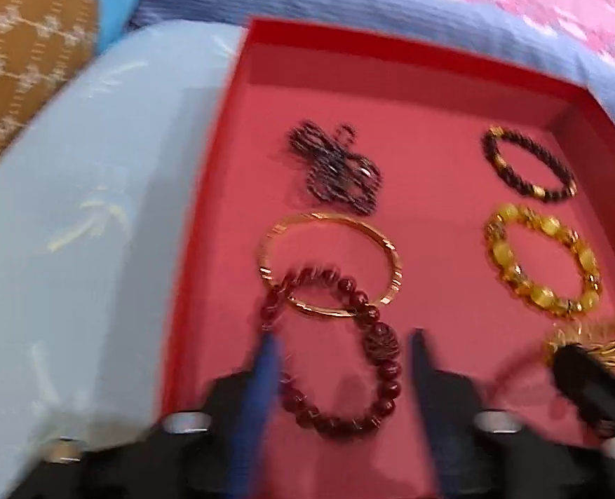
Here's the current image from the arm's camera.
**Has the spot at (219, 179) got more than 10 cm of space between it and the camera? Yes or no?**
Yes

**Where along the depth axis is the spot at (66, 414), counting from the camera in cm?**
Roughly 13.5 cm from the viewpoint.

**What's the distance to the spot at (361, 235) from the camera position in cm?**
The depth is 20.2 cm.

**Please estimate how far the spot at (66, 414) lies from the spot at (361, 235). I need it in cm.**
Best guess: 15.1 cm.

**What's the distance to the spot at (207, 314) from the camera position in cm?**
Close to 16.7 cm.

**How far back from the lens is the spot at (551, 247) in cm?**
Approximately 21.2 cm.

